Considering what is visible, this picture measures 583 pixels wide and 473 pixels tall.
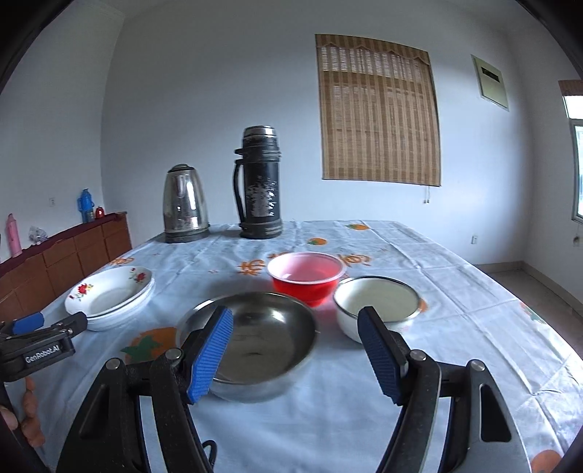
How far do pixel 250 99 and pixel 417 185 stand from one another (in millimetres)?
1698

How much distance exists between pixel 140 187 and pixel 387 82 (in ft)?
8.830

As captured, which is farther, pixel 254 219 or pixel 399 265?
pixel 254 219

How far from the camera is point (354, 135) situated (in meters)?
1.727

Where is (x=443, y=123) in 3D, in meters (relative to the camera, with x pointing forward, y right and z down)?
(1.567, 1.470, -1.254)

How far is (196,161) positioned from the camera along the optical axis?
5.956 ft

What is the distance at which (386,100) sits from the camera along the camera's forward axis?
1581 millimetres

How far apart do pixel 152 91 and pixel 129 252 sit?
7.184 ft

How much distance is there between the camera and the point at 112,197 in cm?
194.6

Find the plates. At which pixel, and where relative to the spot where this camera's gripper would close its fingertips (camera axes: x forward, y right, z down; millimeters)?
(109, 295), offset (164, -329, 43)

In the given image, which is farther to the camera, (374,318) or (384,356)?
(374,318)

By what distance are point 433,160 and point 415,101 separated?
24.06 inches

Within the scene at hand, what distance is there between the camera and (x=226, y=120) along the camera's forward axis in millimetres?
1684

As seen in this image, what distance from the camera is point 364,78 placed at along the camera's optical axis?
1523 millimetres

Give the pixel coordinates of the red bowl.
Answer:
[306, 277]

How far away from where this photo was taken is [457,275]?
378 millimetres

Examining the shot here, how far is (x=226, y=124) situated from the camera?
5.563 ft

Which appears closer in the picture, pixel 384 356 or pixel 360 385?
pixel 384 356

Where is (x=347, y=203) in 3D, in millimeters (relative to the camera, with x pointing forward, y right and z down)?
(1899, 471, -416)

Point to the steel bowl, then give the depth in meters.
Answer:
(255, 335), 0.207 meters
